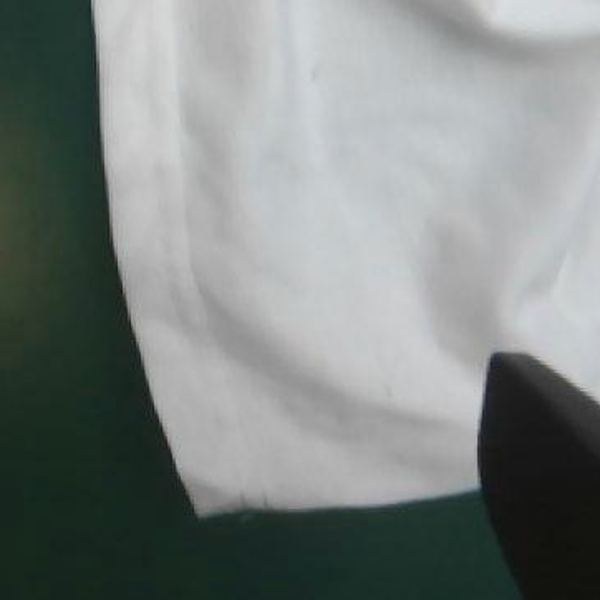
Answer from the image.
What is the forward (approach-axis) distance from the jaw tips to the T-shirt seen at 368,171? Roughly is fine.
Approx. 11 centimetres.
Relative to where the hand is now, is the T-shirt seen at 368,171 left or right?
Right.
